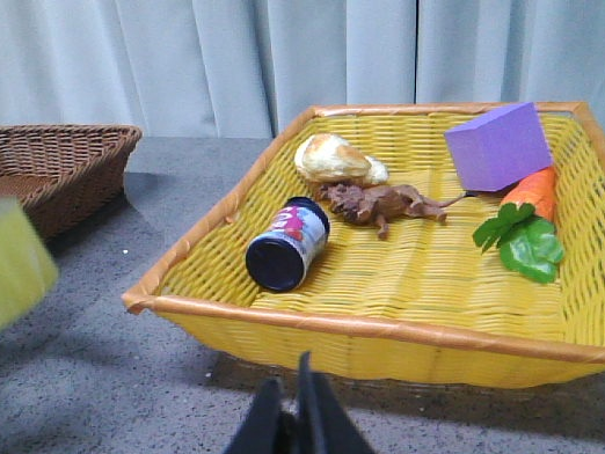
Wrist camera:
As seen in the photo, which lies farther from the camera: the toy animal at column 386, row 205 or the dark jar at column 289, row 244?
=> The more distant is the toy animal.
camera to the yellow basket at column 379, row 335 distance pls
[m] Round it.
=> 0.29 m, roughly.
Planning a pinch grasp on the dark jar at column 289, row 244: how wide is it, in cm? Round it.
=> Around 4 cm, I'd say.
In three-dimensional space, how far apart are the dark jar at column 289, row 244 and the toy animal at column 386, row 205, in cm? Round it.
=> approx 14 cm
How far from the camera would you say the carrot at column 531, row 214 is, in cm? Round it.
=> The carrot at column 531, row 214 sits about 44 cm away.
